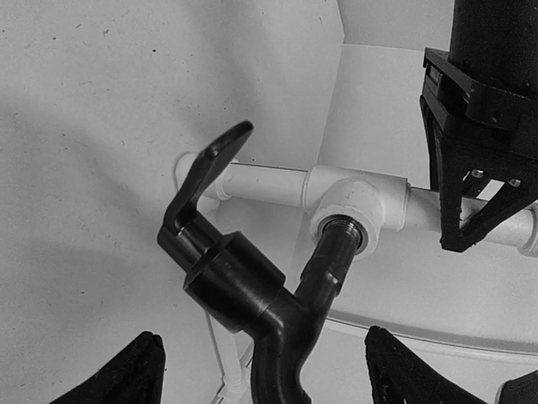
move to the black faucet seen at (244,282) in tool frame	left: 0.9 cm, up: 1.9 cm, forward: 1.5 cm
